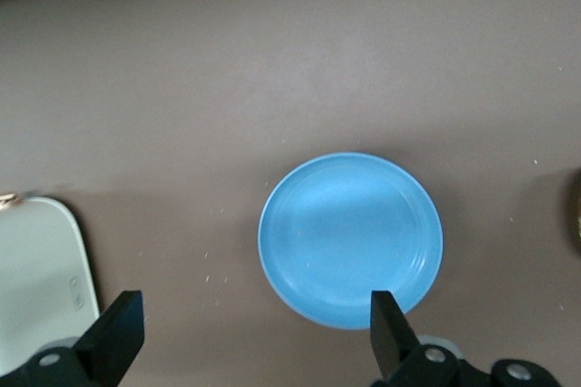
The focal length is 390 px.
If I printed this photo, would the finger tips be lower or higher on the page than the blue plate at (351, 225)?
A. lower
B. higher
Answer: A
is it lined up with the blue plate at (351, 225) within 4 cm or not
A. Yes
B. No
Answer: B
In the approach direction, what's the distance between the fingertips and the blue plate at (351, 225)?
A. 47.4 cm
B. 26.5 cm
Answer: B
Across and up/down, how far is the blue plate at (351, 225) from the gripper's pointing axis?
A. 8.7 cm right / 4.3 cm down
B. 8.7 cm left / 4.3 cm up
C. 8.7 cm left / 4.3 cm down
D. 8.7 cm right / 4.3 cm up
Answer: A
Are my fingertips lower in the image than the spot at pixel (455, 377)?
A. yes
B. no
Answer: B
